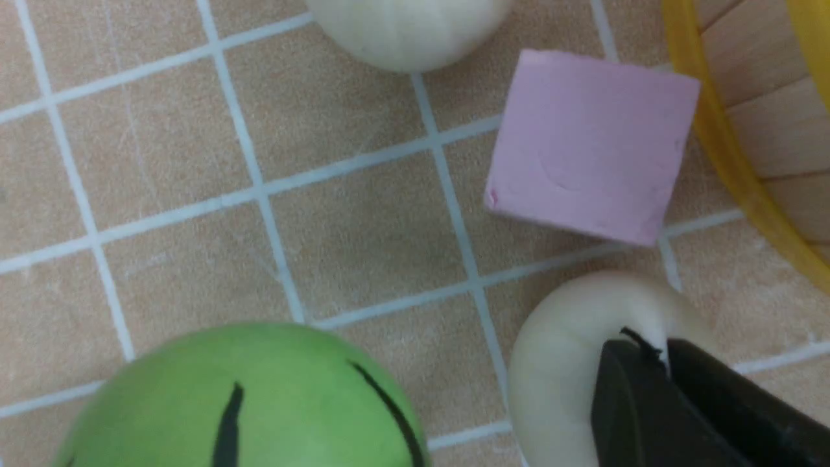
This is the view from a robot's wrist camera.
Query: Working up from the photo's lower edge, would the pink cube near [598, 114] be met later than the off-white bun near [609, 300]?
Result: Yes.
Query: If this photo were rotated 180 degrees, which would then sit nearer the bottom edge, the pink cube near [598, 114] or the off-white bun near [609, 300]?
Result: The pink cube.
